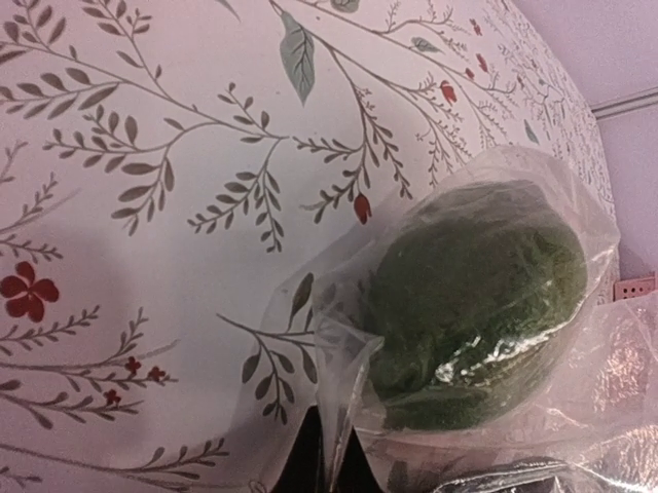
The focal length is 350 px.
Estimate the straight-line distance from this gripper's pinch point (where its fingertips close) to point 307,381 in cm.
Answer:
1.5

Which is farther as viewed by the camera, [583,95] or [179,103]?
[583,95]

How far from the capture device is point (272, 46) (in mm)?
110

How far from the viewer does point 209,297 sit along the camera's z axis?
0.090 metres

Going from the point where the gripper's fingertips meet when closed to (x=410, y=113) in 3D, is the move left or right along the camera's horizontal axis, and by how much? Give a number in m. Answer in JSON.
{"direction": "right", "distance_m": 0.039}

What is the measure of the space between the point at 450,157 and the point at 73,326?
17.0 cm

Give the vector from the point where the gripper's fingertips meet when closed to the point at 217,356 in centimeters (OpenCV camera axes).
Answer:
(-3.0, -2.0, -0.5)

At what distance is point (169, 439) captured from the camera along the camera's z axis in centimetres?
7.7

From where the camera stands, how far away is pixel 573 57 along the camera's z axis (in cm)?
43.2

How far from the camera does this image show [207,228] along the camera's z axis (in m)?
0.091

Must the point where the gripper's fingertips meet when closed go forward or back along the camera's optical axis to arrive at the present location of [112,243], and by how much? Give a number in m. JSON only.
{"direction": "back", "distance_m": 0.018}

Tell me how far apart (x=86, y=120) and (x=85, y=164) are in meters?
0.012

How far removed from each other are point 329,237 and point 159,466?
8.8cm

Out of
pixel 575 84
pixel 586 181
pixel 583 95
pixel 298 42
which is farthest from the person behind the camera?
pixel 583 95

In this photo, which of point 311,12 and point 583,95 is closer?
point 311,12

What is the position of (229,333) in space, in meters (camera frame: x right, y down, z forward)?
(-0.026, 0.025, 0.092)

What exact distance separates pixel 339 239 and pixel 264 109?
1.96 inches

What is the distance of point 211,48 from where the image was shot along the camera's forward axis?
0.315 feet

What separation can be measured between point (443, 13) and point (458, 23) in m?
0.018

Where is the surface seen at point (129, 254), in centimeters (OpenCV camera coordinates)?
(-4.9, 0.3, 7.8)

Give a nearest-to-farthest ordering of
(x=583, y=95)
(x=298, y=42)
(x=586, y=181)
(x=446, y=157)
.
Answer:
1. (x=298, y=42)
2. (x=446, y=157)
3. (x=586, y=181)
4. (x=583, y=95)

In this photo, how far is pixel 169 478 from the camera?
0.074 meters

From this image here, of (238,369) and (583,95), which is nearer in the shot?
(238,369)

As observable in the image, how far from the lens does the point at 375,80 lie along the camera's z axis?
5.48 inches

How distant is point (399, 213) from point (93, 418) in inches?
4.93

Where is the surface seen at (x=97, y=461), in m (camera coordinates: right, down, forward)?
(-0.058, 0.056, 0.064)

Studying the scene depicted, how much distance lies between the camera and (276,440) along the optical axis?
0.095 metres
